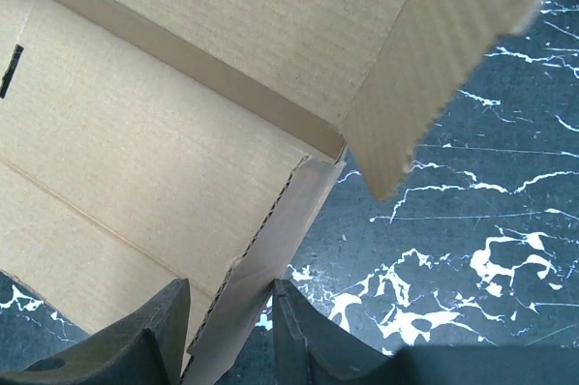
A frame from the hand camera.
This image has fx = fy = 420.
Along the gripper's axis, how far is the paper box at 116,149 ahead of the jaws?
0.076 meters or so.
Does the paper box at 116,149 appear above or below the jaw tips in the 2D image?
In the 2D image, the paper box at 116,149 is above the jaw tips.
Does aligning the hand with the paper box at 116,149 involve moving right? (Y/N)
N.
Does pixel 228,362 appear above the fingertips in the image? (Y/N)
N.
